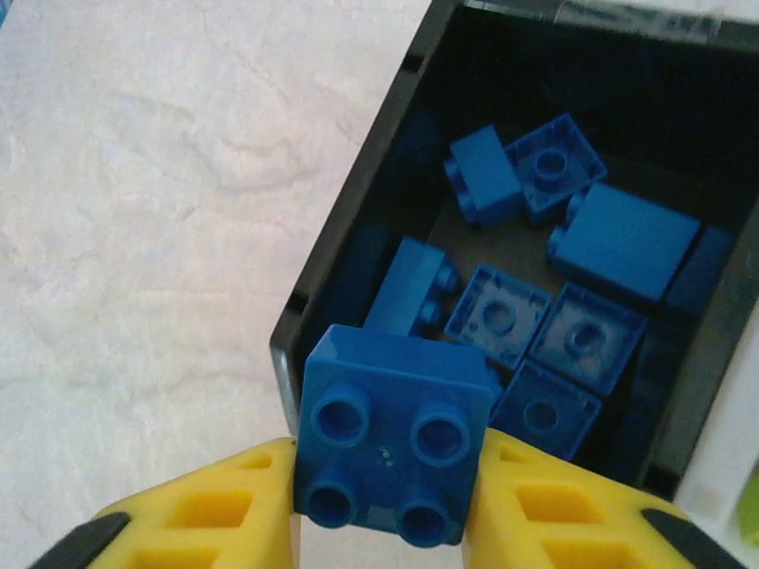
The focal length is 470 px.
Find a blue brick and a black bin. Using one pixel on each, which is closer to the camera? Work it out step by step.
Blue brick: at (391, 433), depth ≈ 7.9 cm
Black bin: at (356, 225), depth ≈ 15.9 cm
Compare the depths: 7.9 < 15.9
Answer: blue brick
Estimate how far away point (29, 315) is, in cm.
30.5
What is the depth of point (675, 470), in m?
0.113
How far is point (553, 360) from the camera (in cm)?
17.7
